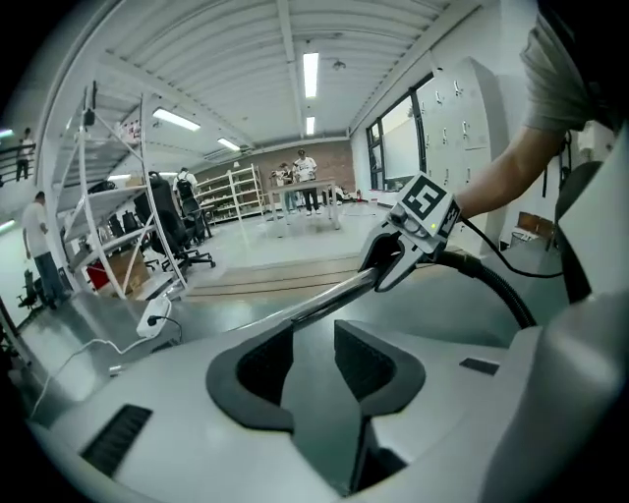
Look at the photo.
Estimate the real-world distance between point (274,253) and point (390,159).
approx. 400 cm
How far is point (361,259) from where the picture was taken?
approx. 27 cm
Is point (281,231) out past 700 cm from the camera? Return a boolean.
false
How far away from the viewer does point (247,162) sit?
approx. 495 cm
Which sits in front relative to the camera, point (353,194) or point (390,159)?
point (390,159)
